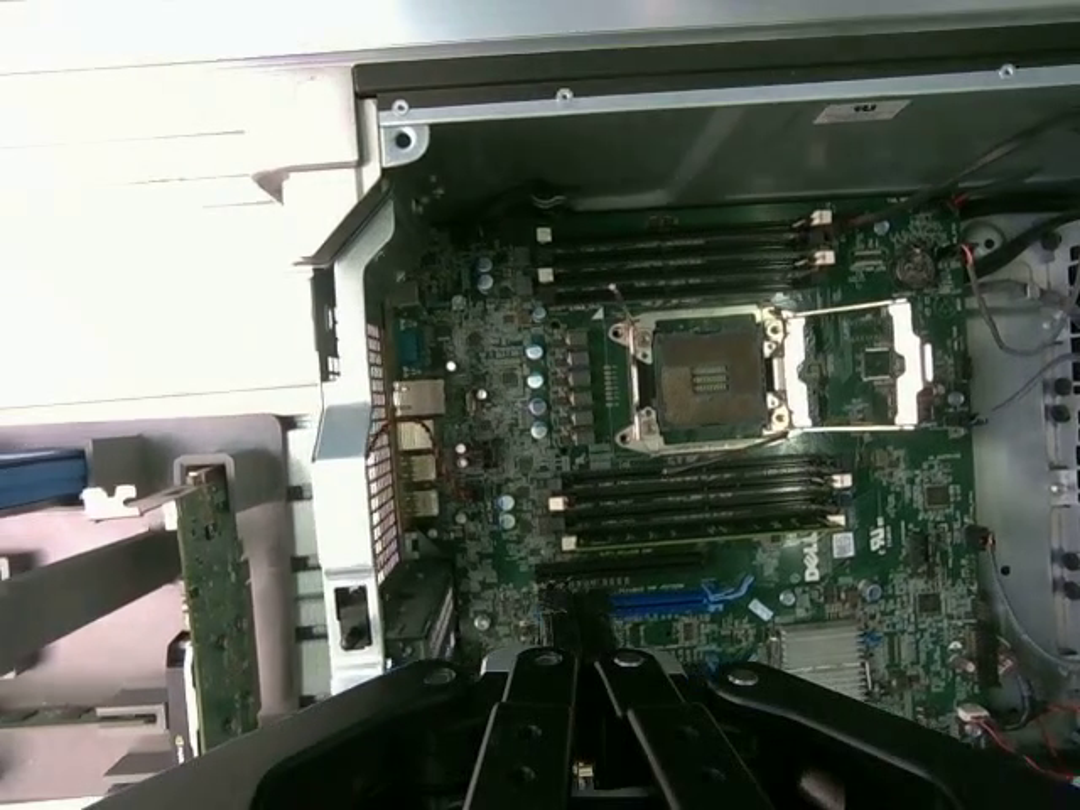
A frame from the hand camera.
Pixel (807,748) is 27.6 cm above the table.
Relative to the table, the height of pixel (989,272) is 0.0 cm.
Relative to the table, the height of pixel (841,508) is 2.4 cm.
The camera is 36.6 cm above the table.
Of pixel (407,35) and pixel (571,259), pixel (407,35) is higher.
